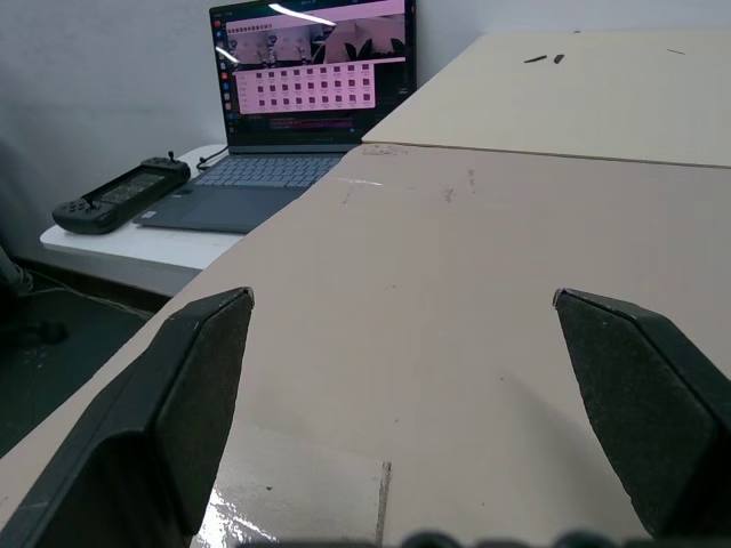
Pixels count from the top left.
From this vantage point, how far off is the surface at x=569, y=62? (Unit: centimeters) 47.4 centimeters
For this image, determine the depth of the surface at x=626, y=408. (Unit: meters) 0.077 meters
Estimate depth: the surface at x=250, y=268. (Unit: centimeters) 21.1 centimeters
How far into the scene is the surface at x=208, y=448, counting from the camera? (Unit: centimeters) 7.5 centimeters
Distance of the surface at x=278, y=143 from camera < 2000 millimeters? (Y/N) Y
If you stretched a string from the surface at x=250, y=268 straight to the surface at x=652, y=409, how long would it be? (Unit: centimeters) 17.4 centimeters
